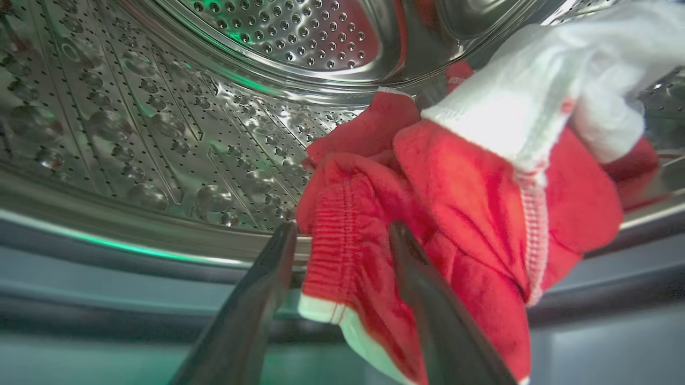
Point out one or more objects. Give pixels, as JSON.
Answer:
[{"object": "steel drum", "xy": [161, 133]}]

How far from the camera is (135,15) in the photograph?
10.03 inches

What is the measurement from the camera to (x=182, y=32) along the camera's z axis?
0.915 feet

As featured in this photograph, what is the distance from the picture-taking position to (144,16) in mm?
259
